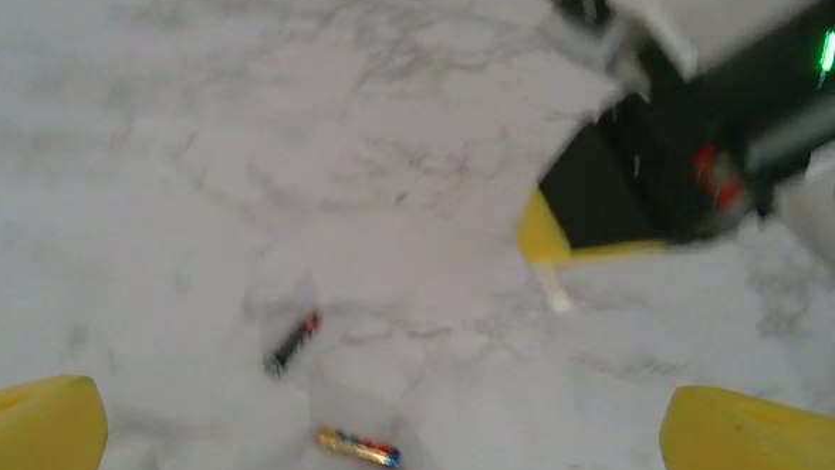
If the gripper must move away from the dark battery at pixel column 293, row 342, should it shift left or right in this view? Answer in JSON.
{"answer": "right"}
If I slice the image with a vertical cut through the gripper, which piece, right or left, would contain the dark battery at pixel column 293, row 342? Answer in JSON.
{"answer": "left"}
